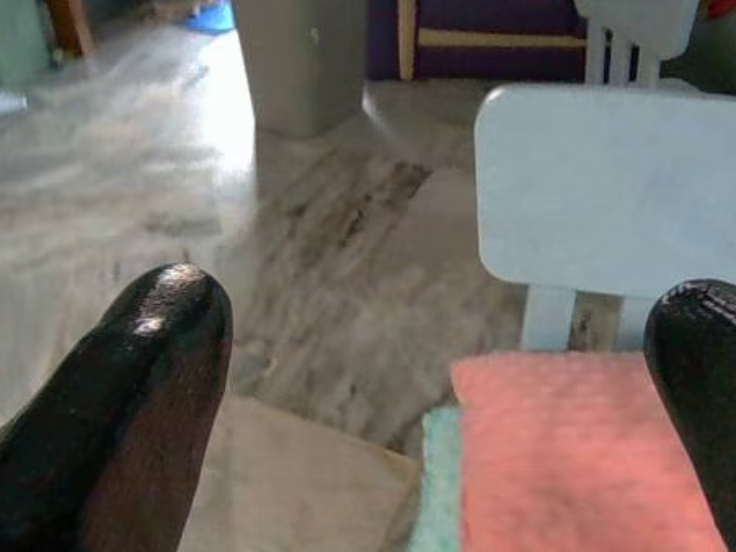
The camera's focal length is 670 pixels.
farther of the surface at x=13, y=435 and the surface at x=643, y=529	The surface at x=643, y=529
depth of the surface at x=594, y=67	1370 mm
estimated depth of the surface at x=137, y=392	72 mm
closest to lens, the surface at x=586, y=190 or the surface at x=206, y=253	The surface at x=586, y=190
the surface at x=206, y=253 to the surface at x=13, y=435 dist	1464 mm
